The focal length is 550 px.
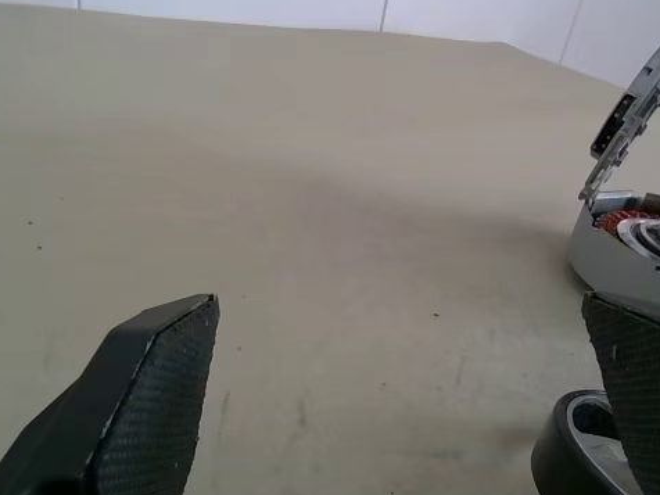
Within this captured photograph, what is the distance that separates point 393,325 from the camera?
0.664 feet

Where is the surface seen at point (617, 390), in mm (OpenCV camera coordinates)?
(49, 24, 89)

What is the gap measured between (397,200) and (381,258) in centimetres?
6.8

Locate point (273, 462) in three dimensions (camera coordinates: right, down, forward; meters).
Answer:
(-0.015, 0.057, 0.141)

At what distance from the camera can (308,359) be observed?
0.586 feet

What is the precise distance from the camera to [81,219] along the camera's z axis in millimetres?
234

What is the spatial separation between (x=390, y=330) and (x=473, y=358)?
0.031 meters

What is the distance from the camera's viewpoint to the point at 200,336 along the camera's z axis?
95 millimetres

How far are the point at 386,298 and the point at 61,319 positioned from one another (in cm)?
11.7

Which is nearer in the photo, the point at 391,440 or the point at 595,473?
the point at 595,473

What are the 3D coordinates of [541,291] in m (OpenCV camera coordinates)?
(0.096, 0.021, 0.243)

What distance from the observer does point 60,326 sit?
0.575ft

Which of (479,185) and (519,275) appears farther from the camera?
(479,185)

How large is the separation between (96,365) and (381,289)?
0.161m

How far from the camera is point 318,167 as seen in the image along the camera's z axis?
0.328 meters

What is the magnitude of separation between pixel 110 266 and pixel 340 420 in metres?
0.109

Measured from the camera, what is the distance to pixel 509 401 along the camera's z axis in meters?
0.174

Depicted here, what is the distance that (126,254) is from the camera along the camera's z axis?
0.711 ft

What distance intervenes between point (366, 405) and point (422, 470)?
0.087 feet

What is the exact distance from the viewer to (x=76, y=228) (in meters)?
0.228

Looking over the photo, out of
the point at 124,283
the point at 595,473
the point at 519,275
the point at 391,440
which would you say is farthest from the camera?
the point at 519,275

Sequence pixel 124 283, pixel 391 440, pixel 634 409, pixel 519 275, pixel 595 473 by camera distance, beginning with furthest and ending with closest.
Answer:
pixel 519 275, pixel 124 283, pixel 391 440, pixel 595 473, pixel 634 409

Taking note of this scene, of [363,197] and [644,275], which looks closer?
[644,275]
